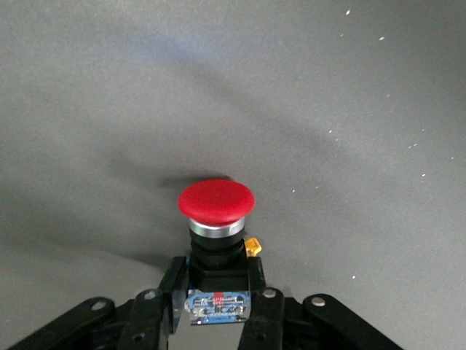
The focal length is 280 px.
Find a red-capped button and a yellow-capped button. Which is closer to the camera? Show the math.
Red-capped button: pixel (212, 202), depth: about 13.6 cm
Yellow-capped button: pixel (253, 246), depth: about 17.2 cm
Depths: 13.6 < 17.2
Closer to the camera: red-capped button
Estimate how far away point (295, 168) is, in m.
0.163
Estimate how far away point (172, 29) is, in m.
0.131
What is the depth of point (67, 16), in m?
0.124
